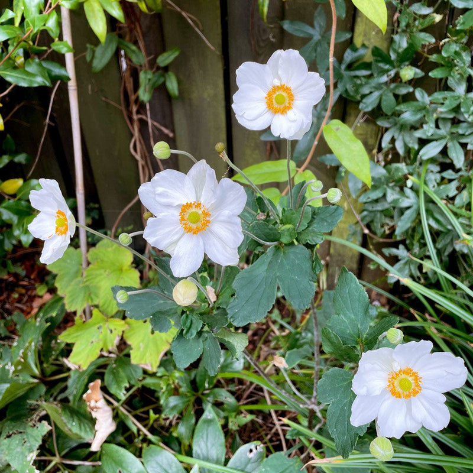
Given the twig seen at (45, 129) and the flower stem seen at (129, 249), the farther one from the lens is the twig.
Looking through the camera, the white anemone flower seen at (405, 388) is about 41.5 cm away.
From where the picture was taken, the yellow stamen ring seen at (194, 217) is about 41.8 cm away.
